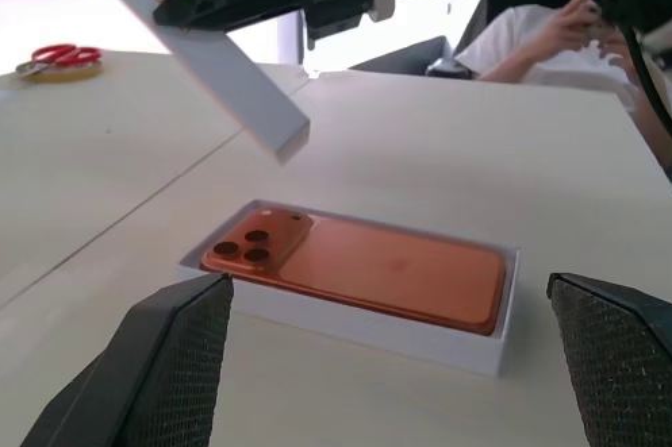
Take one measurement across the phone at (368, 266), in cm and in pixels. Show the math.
Real size ~ 16.0 cm
Opposite edges: (221, 237), (502, 294)
Apparent size = sqrt((502 - 221)**2 + (294 - 237)**2) = 287 px
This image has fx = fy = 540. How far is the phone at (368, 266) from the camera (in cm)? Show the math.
Depth = focal length * real size / apparent size = 540 * 16.0 / 287 = 30.1 cm
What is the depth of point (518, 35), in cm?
107.5
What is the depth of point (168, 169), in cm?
45.8
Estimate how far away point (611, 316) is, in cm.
8.2
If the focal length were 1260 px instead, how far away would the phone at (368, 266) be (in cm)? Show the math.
Depth = focal length * real size / apparent size = 1260 * 16.0 / 287 = 70.2 cm
